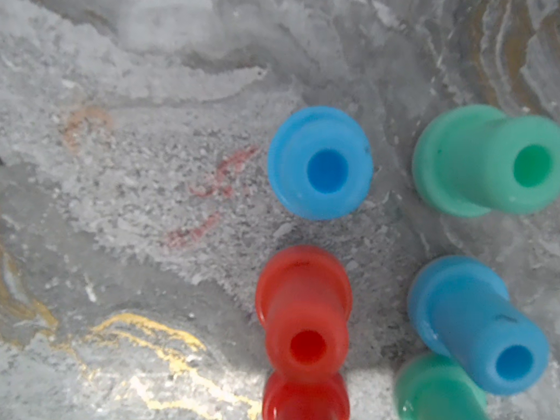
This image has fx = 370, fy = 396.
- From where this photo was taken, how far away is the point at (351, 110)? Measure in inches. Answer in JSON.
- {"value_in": 3.9}
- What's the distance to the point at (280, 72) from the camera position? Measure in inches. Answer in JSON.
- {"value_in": 3.9}
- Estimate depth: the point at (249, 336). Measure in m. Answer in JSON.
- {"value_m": 0.111}
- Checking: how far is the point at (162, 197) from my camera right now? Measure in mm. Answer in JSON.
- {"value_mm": 106}
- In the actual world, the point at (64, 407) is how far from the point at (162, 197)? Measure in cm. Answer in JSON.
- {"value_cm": 7.2}
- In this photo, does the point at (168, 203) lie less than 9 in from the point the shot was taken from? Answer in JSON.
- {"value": true}
